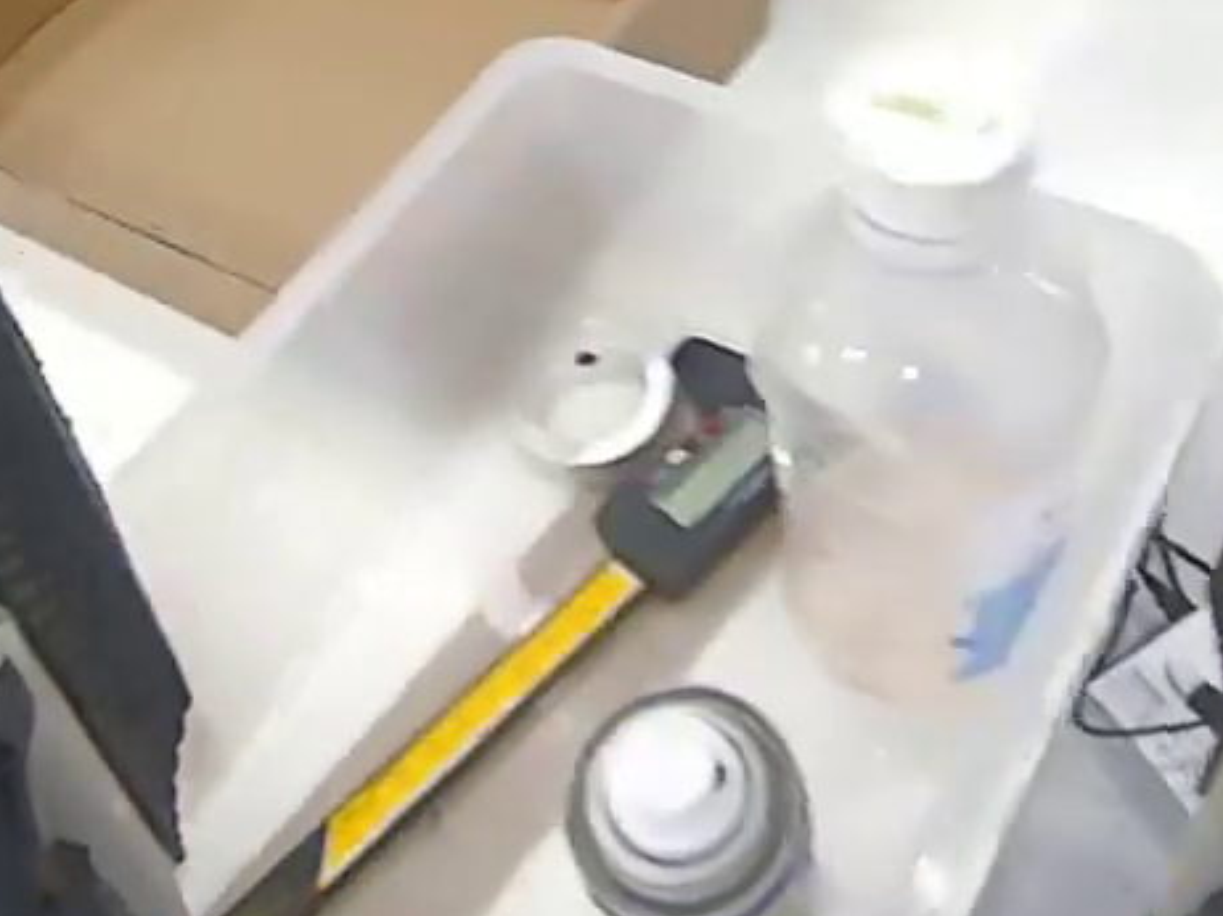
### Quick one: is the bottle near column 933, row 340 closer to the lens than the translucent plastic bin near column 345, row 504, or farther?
closer

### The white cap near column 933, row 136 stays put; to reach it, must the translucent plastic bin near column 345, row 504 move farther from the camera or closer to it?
closer

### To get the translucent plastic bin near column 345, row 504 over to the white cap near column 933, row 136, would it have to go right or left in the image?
right

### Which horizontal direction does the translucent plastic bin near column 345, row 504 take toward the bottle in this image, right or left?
right

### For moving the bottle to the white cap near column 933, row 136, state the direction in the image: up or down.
up

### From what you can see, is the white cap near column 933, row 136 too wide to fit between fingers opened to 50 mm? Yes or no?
No

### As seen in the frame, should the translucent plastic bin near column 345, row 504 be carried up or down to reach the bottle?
up

